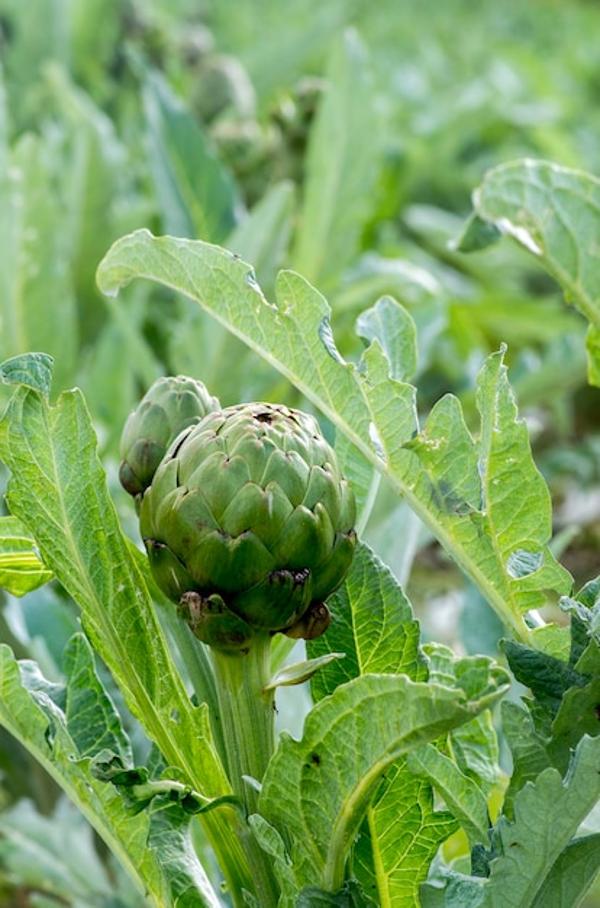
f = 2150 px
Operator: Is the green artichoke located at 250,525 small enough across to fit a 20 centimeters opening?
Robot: yep
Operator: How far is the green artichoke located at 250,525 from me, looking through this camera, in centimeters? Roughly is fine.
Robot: 86 centimeters
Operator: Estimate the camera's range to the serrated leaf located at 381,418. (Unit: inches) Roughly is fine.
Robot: 37 inches
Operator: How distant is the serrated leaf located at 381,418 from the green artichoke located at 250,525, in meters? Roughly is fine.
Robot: 0.10 meters
